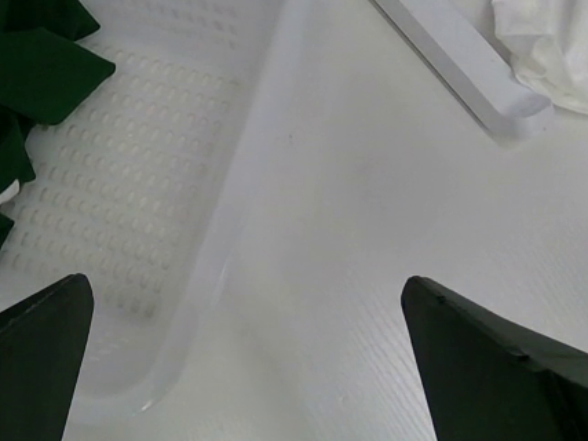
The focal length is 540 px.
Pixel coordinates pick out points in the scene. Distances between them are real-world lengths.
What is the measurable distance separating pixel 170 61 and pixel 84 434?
0.253m

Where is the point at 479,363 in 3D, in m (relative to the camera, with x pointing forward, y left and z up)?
(0.105, -0.036, -0.027)

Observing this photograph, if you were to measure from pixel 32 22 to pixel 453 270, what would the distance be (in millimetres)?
311

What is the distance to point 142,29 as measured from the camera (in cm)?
36.6

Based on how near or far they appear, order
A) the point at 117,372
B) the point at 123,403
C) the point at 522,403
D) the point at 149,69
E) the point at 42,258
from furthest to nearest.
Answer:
the point at 149,69 → the point at 42,258 → the point at 117,372 → the point at 123,403 → the point at 522,403

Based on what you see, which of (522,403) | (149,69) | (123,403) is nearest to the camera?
(522,403)

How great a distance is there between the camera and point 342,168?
0.358 meters

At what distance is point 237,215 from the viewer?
0.245 meters

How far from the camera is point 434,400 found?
0.131 m

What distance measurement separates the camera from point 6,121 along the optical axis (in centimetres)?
30.8

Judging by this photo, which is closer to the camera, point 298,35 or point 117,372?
point 117,372

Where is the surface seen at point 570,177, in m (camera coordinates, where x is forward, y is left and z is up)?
(0.356, -0.178, 0.028)

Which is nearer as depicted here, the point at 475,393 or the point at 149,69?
the point at 475,393

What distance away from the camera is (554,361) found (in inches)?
3.54

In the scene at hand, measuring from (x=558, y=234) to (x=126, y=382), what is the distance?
10.78 inches

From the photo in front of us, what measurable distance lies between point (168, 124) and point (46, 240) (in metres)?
0.112

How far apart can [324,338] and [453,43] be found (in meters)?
0.207

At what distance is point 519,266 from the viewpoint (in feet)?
1.125

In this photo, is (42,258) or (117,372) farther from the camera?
(42,258)

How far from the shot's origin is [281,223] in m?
0.350

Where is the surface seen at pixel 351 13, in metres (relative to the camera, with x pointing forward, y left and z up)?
(0.384, -0.041, 0.147)

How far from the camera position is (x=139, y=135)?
35.9cm
